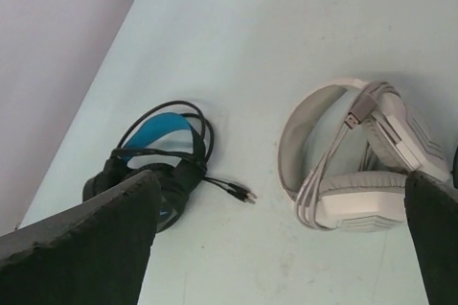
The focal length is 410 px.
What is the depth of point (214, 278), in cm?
53.6
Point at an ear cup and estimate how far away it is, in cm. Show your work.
Location: (382, 148)
Edge pixels: (363, 121), (397, 169)
Span in pixels = √((397 - 363)² + (169 - 121)²) = 59 px
True span ≈ 6.2 cm
Depth = focal length × true span / span in pixels = 410 × 6.2 / 59 = 43.1 cm
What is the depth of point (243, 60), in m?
0.699
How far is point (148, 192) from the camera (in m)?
0.137
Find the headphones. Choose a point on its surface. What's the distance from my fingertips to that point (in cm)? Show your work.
Where the fingertips would meet: pixel (281, 181), depth ≈ 14.9 cm
Headphones: pixel (354, 200), depth ≈ 40.0 cm
Forward = object depth - fingertip depth = 40.0 - 14.9 = 25.1 cm
Right of the fingertips ≈ 7.0 cm
Down from the fingertips ≈ 4.9 cm
Total distance = √(forward² + right² + down²) = √(25.1² + 7.0² + 4.9²) = 26.5 cm
